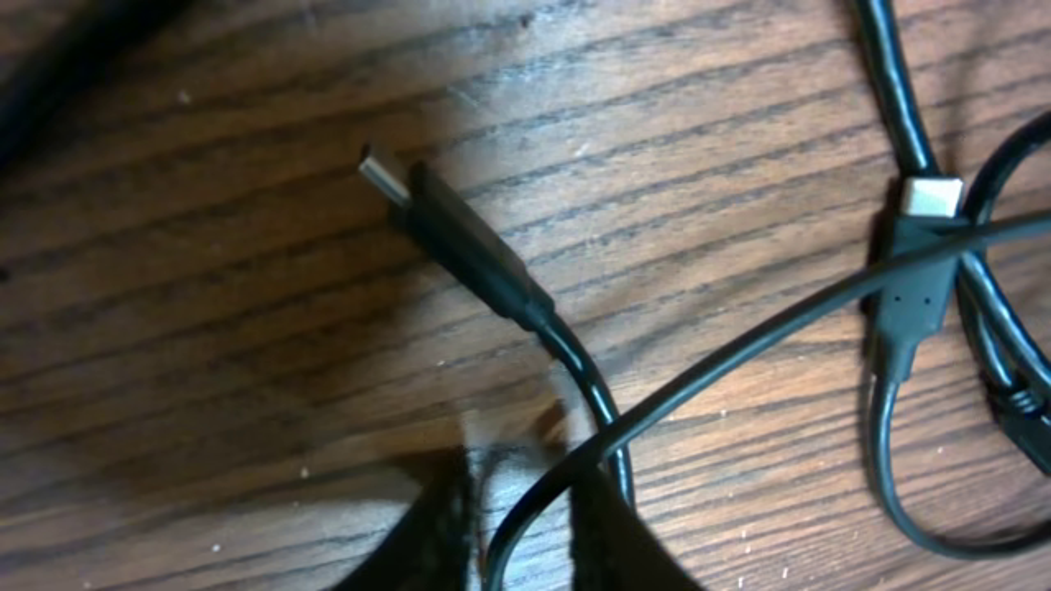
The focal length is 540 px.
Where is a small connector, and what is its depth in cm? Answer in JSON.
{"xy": [436, 215], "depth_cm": 7.2}
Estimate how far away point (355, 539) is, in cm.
9.5
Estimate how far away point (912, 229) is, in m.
0.099
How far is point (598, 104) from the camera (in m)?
0.081
